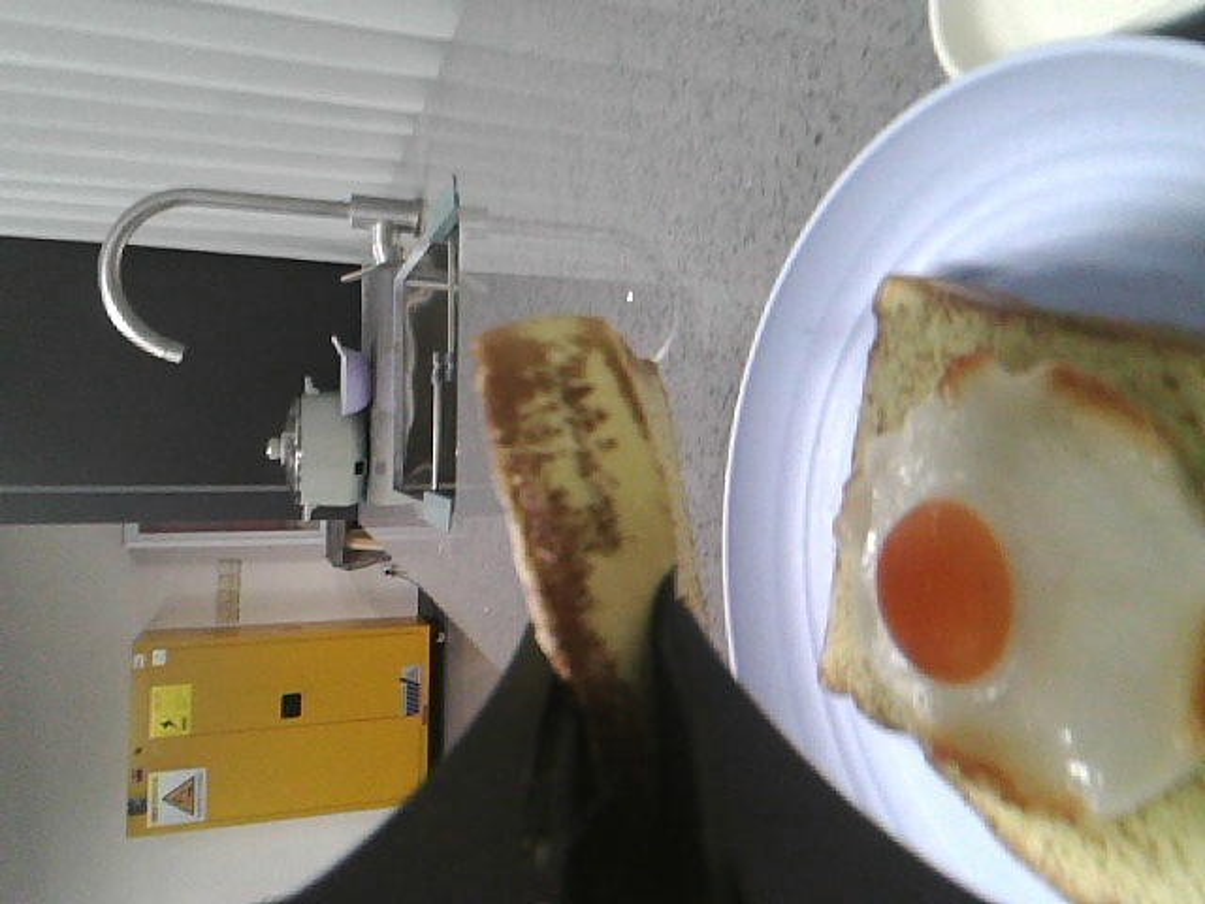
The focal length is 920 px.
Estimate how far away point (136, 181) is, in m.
1.50
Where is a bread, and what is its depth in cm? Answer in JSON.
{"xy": [584, 451], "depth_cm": 10.0}
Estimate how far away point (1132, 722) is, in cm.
15.6
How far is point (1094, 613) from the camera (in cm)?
16.3
